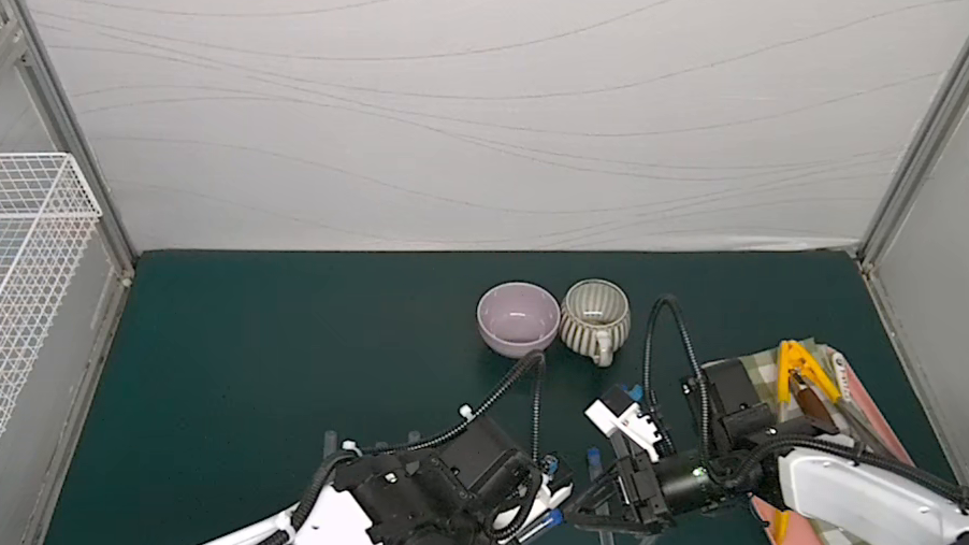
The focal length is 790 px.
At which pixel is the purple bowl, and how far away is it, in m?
(518, 320), 1.120 m
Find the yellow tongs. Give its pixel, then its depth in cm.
(791, 357), 106.6 cm
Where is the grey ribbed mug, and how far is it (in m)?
(594, 311), 1.068 m
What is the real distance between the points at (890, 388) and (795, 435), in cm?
50.4
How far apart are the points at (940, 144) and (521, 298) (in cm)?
62.2
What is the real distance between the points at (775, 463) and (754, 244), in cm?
70.4
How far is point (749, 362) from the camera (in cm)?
109.1
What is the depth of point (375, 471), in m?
0.576
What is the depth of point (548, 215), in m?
1.194
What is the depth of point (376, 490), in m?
0.570
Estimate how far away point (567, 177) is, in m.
1.186
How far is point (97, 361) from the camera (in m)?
1.171
